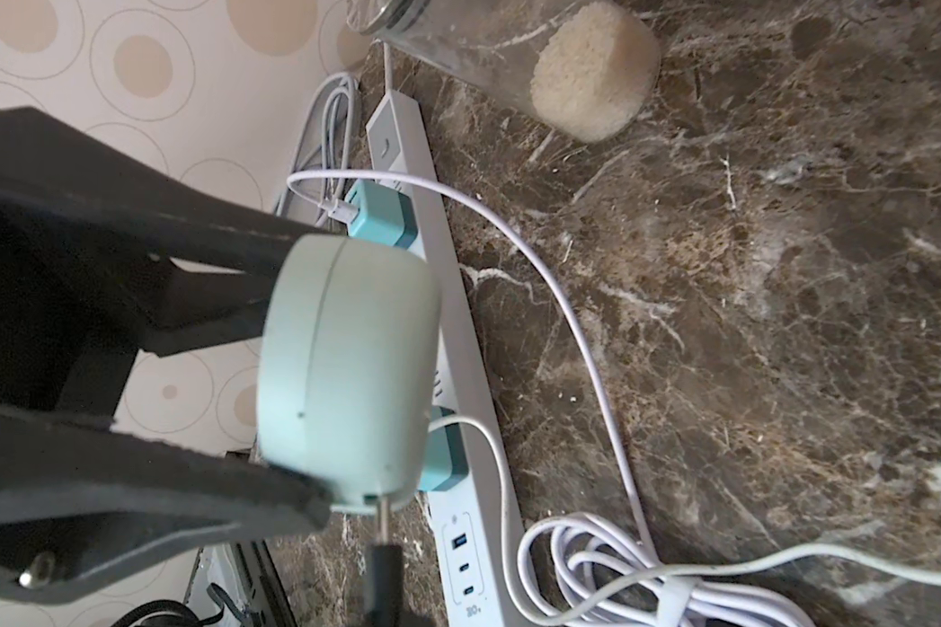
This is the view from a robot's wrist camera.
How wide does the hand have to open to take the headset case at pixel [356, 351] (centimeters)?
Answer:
Something like 2.7cm.
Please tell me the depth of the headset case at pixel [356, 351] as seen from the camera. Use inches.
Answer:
That's 3.6in.
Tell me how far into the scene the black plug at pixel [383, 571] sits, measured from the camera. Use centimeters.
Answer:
It's 9.3cm away.
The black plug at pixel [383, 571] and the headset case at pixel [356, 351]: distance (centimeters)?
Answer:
The distance is about 3.2cm.
